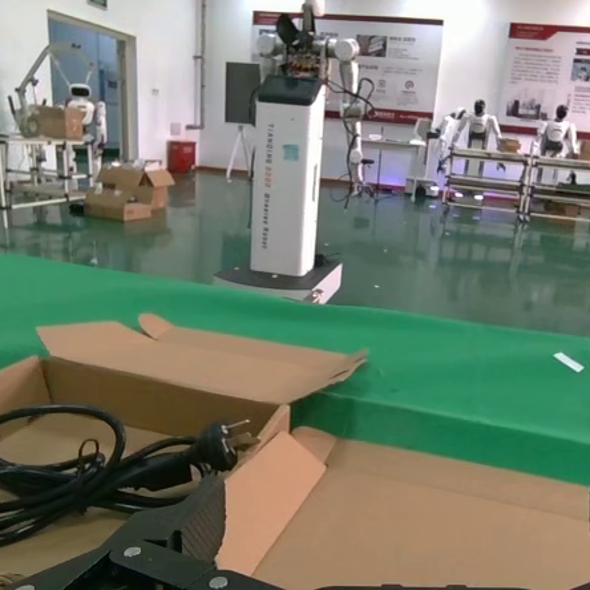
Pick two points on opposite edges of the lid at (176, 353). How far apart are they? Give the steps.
Actual size ≈ 32.1 cm
Edge pixels: (39, 329), (336, 382)
Apparent size = √((336 - 39)² + (382 - 329)²) = 302 px
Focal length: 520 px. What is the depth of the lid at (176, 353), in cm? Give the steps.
Depth = focal length × actual size / apparent size = 520 × 32.1 / 302 = 55.3 cm
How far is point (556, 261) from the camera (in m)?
4.28
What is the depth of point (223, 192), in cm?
611.2
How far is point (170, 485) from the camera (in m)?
0.38
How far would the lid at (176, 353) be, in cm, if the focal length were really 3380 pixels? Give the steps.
Depth = focal length × actual size / apparent size = 3380 × 32.1 / 302 = 359.3 cm
